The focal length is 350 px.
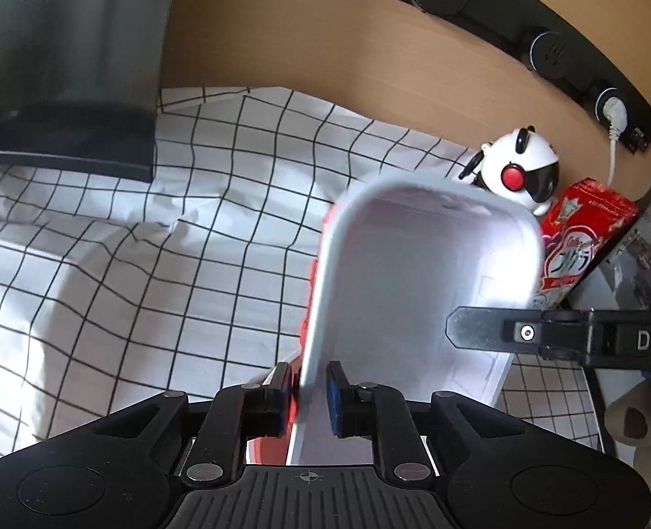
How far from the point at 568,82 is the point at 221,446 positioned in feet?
1.58

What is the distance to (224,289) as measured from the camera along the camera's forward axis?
1.142 ft

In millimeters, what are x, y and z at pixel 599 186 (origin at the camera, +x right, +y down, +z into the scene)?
(313, -93, 302)

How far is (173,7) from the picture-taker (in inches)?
10.72

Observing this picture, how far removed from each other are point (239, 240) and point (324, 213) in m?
0.10

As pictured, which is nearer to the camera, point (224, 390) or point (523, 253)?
point (224, 390)

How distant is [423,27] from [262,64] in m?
0.18

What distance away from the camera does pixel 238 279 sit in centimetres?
36.2

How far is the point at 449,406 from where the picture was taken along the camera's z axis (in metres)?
0.08

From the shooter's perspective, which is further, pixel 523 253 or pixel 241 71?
pixel 241 71

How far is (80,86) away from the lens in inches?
8.79

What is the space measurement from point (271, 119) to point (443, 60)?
8.24 inches

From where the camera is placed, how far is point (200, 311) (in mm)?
323

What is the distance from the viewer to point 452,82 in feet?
1.15

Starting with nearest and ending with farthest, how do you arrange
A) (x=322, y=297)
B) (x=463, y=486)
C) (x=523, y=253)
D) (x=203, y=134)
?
(x=463, y=486), (x=322, y=297), (x=523, y=253), (x=203, y=134)

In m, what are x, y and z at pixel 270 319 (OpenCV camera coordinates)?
(-0.055, 0.055, 0.346)

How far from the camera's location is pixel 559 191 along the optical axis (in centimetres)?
31.3

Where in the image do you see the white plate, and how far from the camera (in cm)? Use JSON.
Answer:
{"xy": [424, 266], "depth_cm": 16.0}
